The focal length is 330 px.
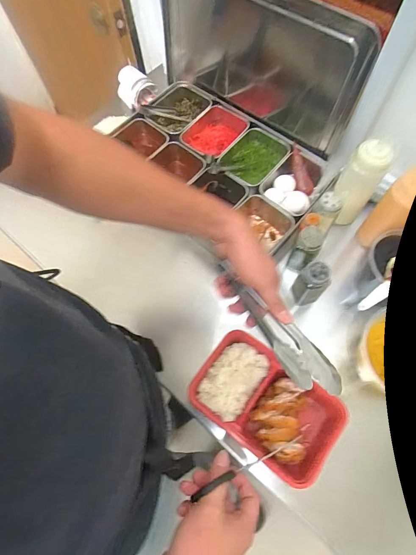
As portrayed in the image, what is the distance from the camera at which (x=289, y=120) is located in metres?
0.756

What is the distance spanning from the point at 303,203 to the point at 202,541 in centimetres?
51.7

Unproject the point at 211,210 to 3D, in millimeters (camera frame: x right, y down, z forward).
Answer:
(4, -74, 365)

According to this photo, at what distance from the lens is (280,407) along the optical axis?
1.618 ft

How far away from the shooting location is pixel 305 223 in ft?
1.842

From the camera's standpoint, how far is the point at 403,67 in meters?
0.514

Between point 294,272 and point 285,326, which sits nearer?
point 285,326

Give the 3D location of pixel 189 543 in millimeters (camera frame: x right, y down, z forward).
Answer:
(-18, 248, 308)

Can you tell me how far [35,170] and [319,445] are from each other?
506mm

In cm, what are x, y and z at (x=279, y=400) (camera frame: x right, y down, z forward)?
(10.8, 18.5, 49.9)

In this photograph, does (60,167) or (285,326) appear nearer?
(60,167)

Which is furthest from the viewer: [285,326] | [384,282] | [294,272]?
[294,272]

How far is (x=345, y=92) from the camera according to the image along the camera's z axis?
0.590 m

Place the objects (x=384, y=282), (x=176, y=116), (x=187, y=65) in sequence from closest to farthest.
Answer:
(x=384, y=282) → (x=176, y=116) → (x=187, y=65)

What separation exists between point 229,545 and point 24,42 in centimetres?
181.8

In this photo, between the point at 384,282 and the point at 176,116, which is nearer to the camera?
the point at 384,282

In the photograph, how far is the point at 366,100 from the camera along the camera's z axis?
58.7 cm

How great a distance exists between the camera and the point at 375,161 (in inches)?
19.90

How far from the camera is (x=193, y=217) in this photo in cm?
37.3

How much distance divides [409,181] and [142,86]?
599 millimetres

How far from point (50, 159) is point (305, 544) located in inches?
51.22

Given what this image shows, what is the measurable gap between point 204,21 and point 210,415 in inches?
28.20

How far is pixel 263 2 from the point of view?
49.1cm
